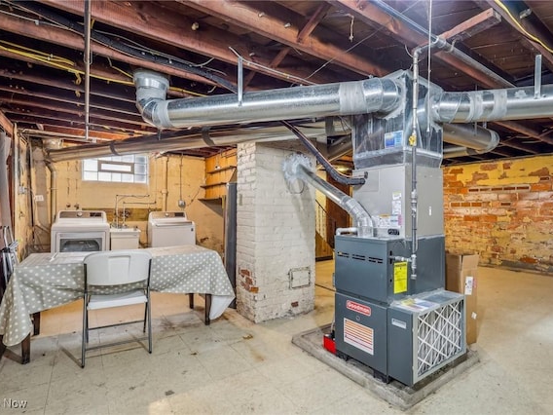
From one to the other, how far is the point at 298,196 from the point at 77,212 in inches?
143

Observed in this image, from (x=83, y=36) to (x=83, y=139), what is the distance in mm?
3544

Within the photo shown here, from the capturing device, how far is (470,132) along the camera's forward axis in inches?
119

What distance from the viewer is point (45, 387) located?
7.04 ft

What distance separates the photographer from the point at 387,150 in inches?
86.5

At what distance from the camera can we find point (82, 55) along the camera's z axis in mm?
2271

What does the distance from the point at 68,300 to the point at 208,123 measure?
6.15 feet

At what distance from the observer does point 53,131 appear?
14.3 feet

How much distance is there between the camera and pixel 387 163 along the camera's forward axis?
2223 millimetres

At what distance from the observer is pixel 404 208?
6.96ft

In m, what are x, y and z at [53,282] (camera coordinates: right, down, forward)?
(-1.79, 0.60, 2.49)

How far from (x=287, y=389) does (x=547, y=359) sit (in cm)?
219

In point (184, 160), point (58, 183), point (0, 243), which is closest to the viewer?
point (0, 243)

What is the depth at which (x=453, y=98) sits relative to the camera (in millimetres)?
2141

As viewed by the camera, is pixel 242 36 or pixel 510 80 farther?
pixel 510 80

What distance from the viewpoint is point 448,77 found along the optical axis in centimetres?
274

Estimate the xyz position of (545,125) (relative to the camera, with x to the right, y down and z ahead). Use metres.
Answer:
(3.74, -1.14, 4.13)

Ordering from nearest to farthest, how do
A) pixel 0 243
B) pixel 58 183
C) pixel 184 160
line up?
pixel 0 243, pixel 58 183, pixel 184 160

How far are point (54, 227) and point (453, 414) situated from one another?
4.96 m

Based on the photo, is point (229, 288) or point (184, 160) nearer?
point (229, 288)

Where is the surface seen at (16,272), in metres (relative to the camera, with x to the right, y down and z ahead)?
(-1.96, 0.49, 2.35)

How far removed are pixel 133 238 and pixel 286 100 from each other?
3912mm

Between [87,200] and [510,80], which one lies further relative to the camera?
[87,200]
